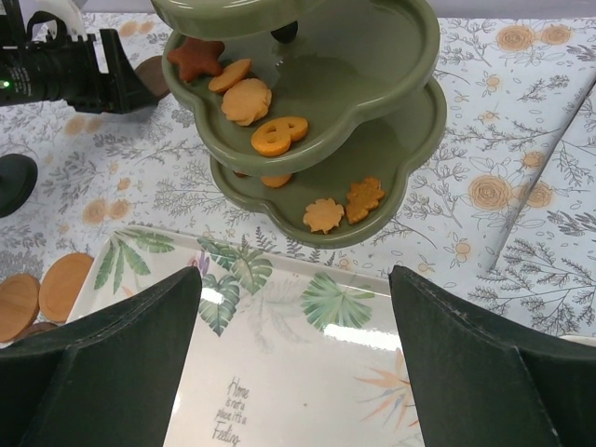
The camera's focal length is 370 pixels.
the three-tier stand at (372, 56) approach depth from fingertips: 8.5 in
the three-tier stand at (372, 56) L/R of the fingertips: right
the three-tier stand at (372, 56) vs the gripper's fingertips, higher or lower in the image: higher
